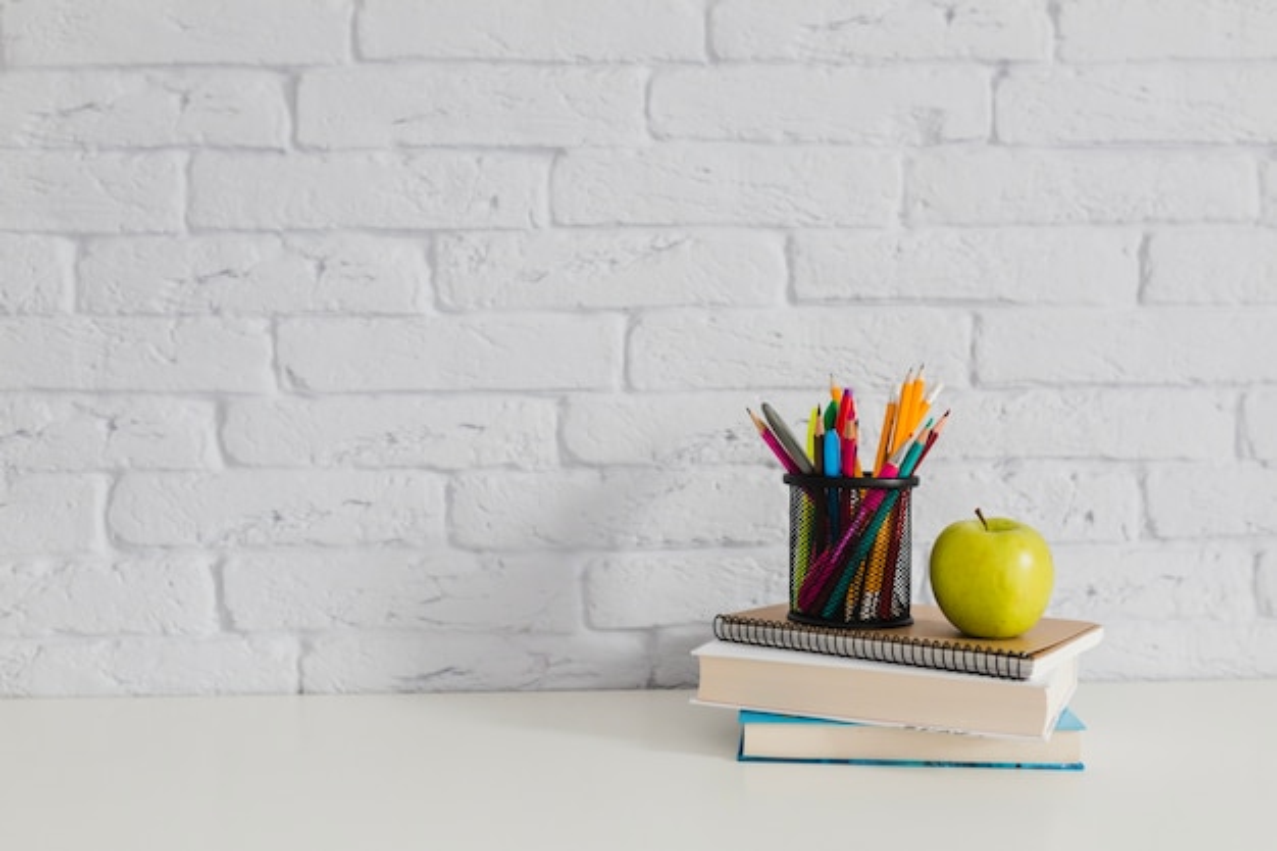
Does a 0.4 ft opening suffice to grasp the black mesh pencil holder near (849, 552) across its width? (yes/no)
Yes.
